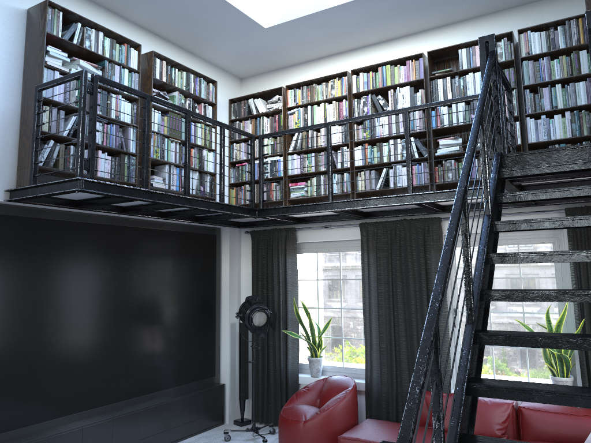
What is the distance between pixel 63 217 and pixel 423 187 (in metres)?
3.60

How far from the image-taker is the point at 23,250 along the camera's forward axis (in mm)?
4398

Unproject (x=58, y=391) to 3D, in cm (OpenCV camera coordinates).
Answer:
(-211, 170, 456)

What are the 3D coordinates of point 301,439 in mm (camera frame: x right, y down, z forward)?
(59, 2304, 4942)

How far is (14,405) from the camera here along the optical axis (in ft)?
13.8

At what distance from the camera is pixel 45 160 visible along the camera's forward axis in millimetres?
4258

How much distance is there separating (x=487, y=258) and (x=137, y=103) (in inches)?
151

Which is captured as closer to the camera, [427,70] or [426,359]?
[426,359]

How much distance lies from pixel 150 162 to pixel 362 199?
2.25 metres

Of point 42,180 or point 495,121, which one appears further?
point 42,180

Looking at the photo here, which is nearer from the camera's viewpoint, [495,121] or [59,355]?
[495,121]

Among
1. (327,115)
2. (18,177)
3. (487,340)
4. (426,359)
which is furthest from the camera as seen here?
(327,115)

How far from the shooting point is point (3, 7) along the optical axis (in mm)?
4312

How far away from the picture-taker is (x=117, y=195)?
3988 millimetres

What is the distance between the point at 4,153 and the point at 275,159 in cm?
304

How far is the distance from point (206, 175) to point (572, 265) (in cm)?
390

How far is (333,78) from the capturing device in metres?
6.17

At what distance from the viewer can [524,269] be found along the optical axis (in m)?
5.13

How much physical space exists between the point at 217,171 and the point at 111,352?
8.28 ft

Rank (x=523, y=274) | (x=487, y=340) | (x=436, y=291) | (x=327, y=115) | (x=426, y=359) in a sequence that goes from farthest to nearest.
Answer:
(x=327, y=115) > (x=523, y=274) > (x=487, y=340) > (x=436, y=291) > (x=426, y=359)

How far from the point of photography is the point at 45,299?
4.53 meters

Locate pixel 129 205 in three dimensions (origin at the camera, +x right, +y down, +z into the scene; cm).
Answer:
(-163, 4, 504)

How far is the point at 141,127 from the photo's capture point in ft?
17.4
